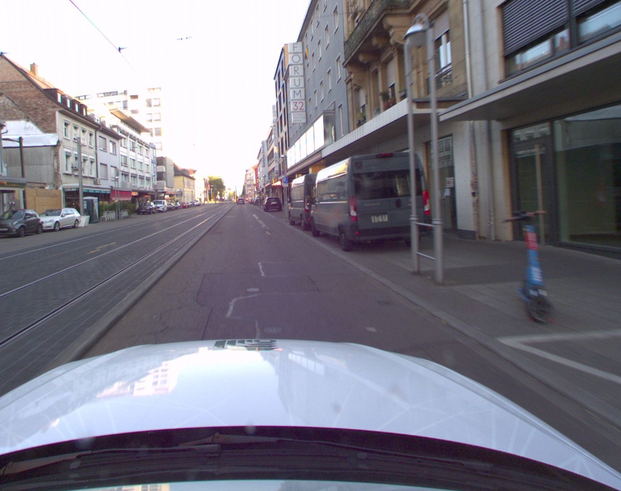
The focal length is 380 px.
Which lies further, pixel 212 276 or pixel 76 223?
pixel 76 223

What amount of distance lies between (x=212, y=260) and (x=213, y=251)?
5.68 ft

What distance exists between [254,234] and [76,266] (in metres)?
8.04

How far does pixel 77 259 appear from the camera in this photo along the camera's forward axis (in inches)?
357

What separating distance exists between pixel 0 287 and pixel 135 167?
56172mm

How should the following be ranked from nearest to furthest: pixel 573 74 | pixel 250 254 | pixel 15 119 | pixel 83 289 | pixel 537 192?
pixel 83 289 → pixel 573 74 → pixel 250 254 → pixel 537 192 → pixel 15 119

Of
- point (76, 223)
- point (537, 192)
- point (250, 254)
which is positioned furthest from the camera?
point (76, 223)

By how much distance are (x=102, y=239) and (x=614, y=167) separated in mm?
16559

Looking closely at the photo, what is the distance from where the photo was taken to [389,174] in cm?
983

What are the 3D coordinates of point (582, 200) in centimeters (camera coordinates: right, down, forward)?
(670, -122, 1102)

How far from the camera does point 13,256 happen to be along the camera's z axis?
9985mm

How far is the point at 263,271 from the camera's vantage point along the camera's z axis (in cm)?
789

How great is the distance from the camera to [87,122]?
1399 inches

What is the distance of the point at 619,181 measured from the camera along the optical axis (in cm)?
1137

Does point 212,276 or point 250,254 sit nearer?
point 212,276

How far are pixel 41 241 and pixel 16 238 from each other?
4090 mm

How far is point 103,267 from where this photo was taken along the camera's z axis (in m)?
7.84

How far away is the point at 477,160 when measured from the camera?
447 inches

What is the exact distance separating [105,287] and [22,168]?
33211 mm

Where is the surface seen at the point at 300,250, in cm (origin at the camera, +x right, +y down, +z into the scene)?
(-38, 13, 1091)

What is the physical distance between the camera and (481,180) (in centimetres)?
1134

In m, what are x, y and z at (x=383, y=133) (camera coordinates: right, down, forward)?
(2.61, -4.20, 14.64)

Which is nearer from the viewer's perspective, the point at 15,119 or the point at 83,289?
the point at 83,289
